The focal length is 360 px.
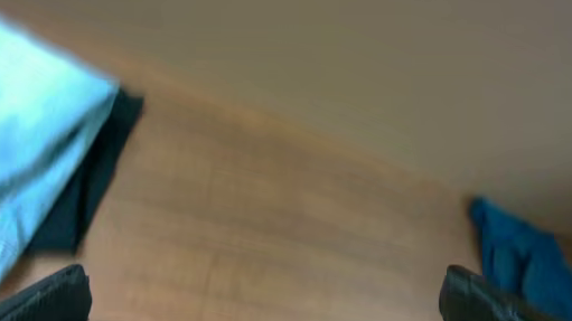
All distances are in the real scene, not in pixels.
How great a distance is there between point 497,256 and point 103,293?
0.661 m

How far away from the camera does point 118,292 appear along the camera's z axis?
1.221 ft

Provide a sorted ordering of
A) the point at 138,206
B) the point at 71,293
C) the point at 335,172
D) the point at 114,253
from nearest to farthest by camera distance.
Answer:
the point at 71,293 < the point at 114,253 < the point at 138,206 < the point at 335,172

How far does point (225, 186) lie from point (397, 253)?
308 millimetres

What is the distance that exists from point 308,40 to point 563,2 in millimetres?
324

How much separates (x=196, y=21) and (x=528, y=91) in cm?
52.1

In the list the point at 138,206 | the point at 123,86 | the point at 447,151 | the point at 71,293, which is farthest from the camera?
the point at 447,151

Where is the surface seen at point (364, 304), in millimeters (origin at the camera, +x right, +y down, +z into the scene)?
(109, 202, 517)

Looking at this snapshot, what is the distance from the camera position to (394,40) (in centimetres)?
52.4

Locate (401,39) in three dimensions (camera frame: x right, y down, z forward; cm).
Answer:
(16.3, -17.3, 52.2)

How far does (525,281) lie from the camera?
659mm

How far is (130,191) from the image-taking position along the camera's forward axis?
44.1 cm

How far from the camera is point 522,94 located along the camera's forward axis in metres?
0.588

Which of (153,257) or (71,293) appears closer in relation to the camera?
(71,293)

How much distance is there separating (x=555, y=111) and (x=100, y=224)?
2.305 feet

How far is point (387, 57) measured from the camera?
21.52 inches

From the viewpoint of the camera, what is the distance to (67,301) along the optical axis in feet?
0.272

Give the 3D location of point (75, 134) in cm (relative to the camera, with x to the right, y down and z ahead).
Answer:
(-23.0, -2.8, 38.4)

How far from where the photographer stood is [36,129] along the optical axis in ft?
1.155

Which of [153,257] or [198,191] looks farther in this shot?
[198,191]

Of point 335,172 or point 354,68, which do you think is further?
point 335,172

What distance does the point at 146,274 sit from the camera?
39.6cm

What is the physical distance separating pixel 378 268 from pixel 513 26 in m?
0.391
